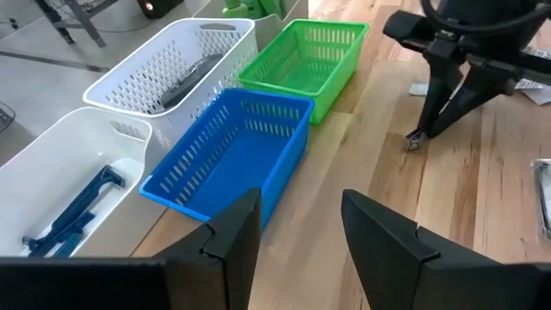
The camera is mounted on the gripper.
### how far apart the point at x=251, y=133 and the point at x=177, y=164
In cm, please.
10.1 cm

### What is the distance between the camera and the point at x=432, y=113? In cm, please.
27.6 cm

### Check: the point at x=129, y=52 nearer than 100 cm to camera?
nope

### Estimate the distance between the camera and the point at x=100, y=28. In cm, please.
334.6 cm

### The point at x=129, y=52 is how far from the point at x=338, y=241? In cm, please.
316.4 cm

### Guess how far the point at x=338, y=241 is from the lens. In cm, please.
23.9 cm

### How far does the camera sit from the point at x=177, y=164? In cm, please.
27.4 cm

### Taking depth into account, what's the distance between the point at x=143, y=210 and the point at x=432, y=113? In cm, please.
29.9 cm

